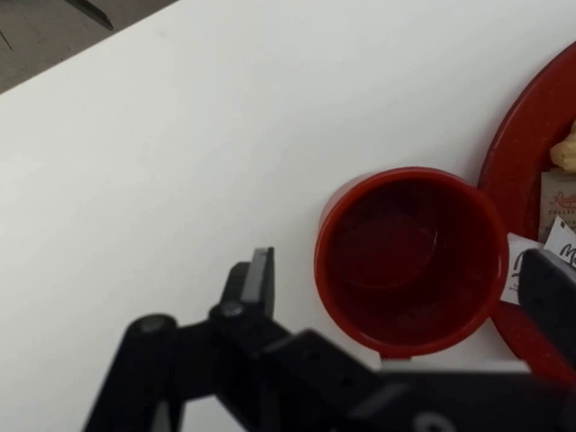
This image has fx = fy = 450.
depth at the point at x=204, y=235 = 12 inches
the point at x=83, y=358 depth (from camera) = 12 inches
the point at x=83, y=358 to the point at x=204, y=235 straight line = 5 inches
